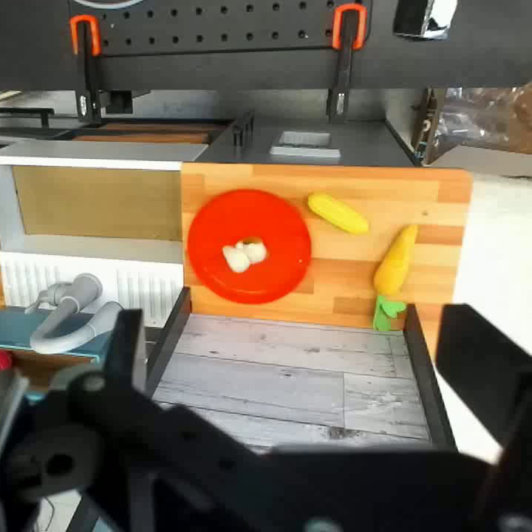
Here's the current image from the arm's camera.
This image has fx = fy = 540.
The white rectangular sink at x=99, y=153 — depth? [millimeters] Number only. 867
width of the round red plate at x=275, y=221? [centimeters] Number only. 18.2
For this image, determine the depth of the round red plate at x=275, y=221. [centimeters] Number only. 76.0
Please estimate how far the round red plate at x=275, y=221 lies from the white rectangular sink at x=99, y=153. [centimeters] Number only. 31.1
